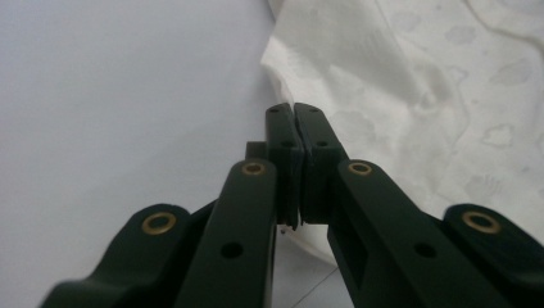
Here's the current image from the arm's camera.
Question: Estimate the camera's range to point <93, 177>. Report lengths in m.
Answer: 0.110 m

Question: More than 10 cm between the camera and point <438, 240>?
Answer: no

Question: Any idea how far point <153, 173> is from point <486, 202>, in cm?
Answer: 15.0 cm

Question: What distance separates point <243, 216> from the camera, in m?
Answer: 0.063 m

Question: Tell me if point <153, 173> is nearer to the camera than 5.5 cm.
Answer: no

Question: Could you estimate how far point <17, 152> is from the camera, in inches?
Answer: 4.3 in

